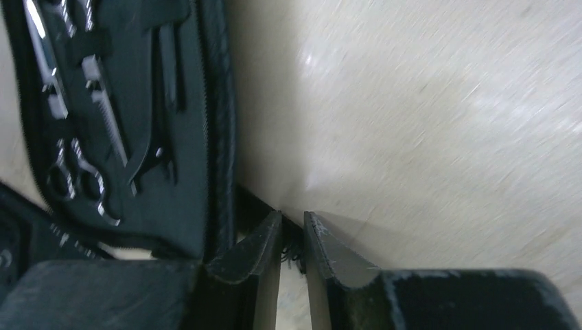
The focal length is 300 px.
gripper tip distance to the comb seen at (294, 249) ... 0.7 inches
